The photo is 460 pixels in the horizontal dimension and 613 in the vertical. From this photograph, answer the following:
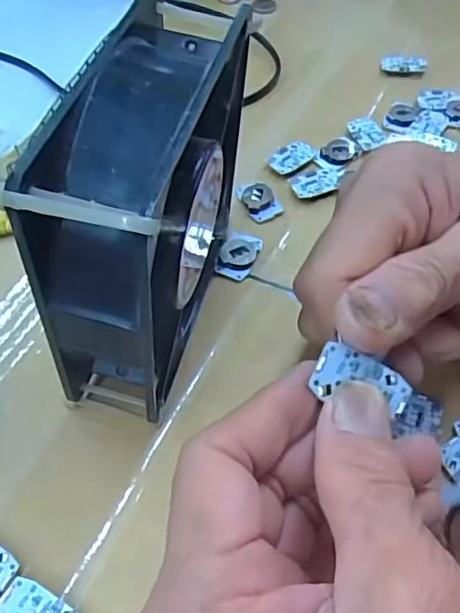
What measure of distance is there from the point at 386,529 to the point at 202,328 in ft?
0.512

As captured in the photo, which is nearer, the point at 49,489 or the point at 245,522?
the point at 245,522

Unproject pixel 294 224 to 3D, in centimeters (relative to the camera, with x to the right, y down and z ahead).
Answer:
(3.4, -4.4, 30.4)

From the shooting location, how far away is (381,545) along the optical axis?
0.388ft

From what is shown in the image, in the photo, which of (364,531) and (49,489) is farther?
(49,489)

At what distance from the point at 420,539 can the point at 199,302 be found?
172mm

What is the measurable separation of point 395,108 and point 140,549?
0.973 feet

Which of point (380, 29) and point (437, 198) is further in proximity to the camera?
point (380, 29)

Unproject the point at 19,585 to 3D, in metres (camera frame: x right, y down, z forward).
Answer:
(-0.072, 0.095, 0.190)

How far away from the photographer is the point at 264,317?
0.270 meters

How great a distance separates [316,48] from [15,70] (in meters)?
0.226

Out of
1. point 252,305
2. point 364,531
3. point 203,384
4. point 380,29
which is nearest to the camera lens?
point 364,531

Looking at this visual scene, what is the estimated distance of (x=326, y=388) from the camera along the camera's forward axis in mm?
164

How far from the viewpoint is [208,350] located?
0.848 feet

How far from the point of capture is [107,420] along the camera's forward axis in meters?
0.234

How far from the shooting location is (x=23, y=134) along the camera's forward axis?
351mm

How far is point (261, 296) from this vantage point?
27.7 centimetres

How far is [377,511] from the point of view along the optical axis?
0.126 meters

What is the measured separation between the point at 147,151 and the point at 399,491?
112mm

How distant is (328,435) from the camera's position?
5.85 inches

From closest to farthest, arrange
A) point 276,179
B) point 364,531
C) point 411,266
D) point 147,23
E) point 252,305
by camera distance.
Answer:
point 364,531 < point 411,266 < point 147,23 < point 252,305 < point 276,179

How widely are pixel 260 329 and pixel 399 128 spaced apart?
17.1 centimetres

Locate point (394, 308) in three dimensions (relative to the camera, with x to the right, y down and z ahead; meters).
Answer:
(0.049, 0.001, 0.168)
